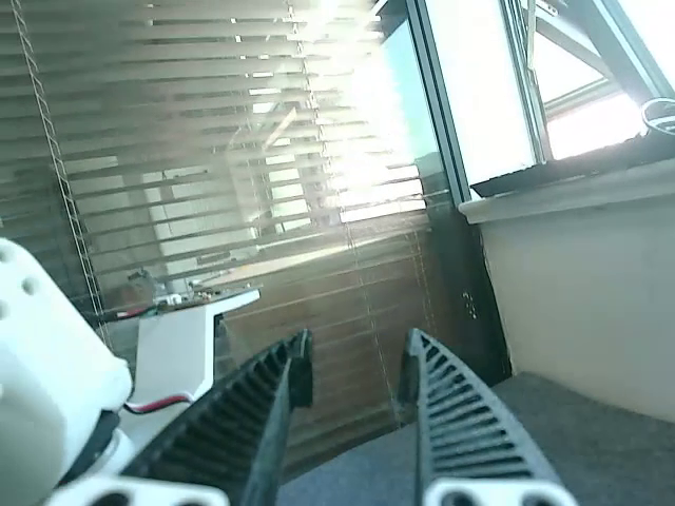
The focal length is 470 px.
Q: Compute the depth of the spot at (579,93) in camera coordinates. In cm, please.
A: Its depth is about 72.9 cm.
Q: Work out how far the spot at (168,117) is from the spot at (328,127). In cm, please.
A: ~21.0 cm
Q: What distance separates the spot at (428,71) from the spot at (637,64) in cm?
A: About 27.7 cm apart.
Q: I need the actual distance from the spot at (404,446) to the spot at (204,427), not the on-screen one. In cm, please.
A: Somewhere around 57.9 cm.
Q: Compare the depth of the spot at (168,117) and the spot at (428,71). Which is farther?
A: The more distant is the spot at (428,71).
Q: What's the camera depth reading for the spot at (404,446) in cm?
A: Close to 61.7 cm.
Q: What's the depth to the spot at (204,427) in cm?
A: The camera is 9.0 cm from the spot at (204,427).
